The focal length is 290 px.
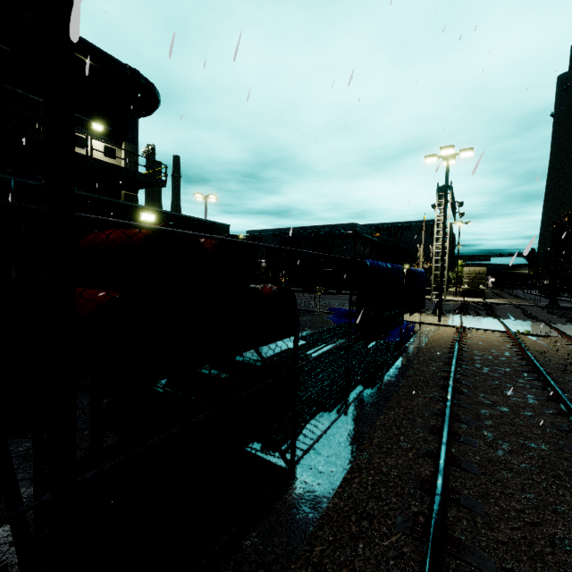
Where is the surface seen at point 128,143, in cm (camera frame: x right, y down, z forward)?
(-972, -878, 1762)

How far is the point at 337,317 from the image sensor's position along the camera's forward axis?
60.2ft

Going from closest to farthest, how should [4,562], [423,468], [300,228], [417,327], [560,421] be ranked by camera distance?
[4,562], [423,468], [560,421], [417,327], [300,228]

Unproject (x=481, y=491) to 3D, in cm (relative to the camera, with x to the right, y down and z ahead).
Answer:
(248, 260, 363)

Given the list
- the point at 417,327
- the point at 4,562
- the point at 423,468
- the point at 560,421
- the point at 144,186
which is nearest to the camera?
the point at 4,562

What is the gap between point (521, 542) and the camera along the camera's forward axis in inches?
116

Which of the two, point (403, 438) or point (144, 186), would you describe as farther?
point (144, 186)

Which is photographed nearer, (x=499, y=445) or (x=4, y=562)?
(x=4, y=562)

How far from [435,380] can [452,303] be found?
28.9 meters

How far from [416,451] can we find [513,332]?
41.8ft

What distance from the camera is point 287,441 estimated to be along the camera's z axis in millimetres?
4793

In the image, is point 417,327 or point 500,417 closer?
point 500,417

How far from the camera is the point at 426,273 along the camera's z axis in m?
59.9

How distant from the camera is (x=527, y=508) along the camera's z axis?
3377 mm

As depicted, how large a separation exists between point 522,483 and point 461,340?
9.27 m

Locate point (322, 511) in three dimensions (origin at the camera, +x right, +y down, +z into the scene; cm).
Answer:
(44, 272, 345)

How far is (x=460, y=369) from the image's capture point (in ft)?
27.4

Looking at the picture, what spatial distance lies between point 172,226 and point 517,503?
4.96 metres

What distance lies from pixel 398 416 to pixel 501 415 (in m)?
2.08

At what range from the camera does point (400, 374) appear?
27.3 feet

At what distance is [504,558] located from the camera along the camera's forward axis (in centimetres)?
277

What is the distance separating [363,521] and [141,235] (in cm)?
373

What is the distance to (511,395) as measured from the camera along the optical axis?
261 inches
